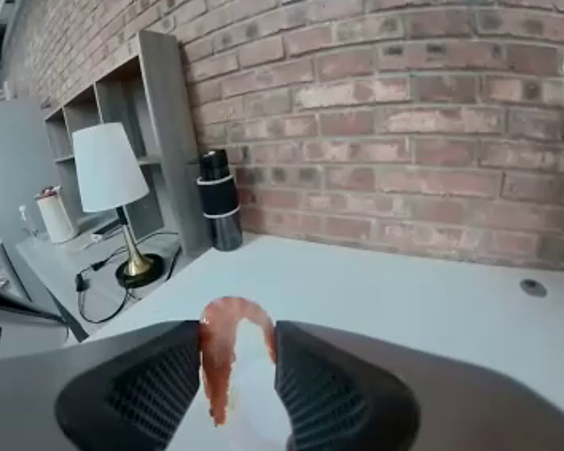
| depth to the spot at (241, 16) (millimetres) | 424 |
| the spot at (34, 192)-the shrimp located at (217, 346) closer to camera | shrimp located at (217, 346) |
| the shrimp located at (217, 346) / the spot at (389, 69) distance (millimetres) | 493 |
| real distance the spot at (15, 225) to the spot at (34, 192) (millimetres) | 236 |
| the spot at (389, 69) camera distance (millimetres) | 381 |
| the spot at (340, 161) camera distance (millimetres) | 498 |
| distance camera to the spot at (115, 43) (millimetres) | 581 |
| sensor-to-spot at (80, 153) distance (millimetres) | 369 |
